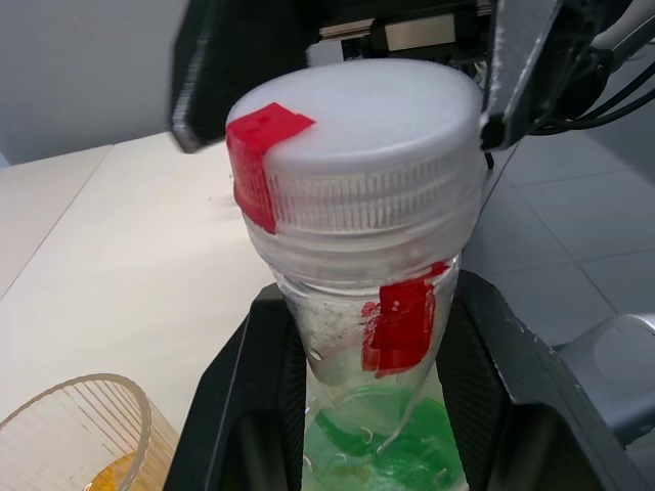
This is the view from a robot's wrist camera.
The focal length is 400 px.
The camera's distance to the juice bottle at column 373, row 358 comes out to 6.6 cm.
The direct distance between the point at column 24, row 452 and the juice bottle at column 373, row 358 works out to 16.3 cm.
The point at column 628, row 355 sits 33.2 cm from the camera.
